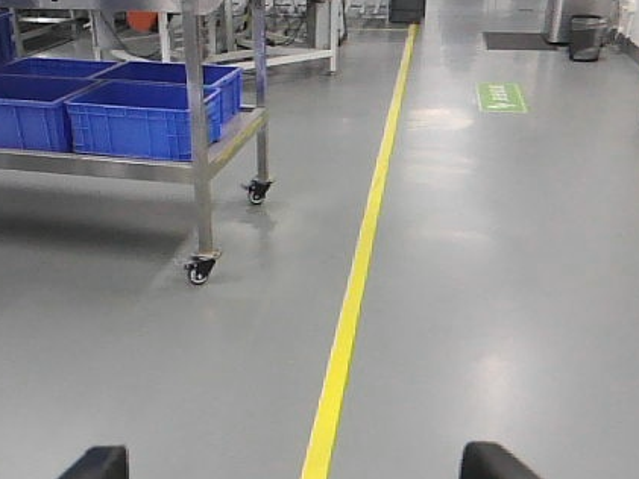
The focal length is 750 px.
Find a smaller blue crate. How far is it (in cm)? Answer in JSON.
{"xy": [120, 117], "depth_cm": 228.6}
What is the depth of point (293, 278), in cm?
248.5
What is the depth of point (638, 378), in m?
2.00
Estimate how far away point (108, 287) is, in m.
2.42
